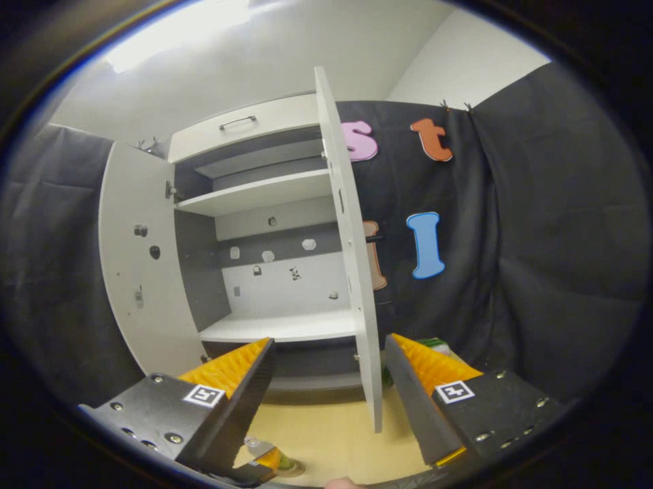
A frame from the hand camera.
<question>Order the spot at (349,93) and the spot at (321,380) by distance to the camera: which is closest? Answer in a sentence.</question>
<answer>Of the spot at (349,93) and the spot at (321,380), the lower depth value goes to the spot at (321,380).</answer>
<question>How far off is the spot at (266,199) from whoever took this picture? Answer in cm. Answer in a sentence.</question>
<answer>The depth at the spot at (266,199) is 66.8 centimetres.</answer>
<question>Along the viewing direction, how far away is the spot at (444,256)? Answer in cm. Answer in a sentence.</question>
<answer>The estimated depth of the spot at (444,256) from the camera is 86.4 centimetres.</answer>
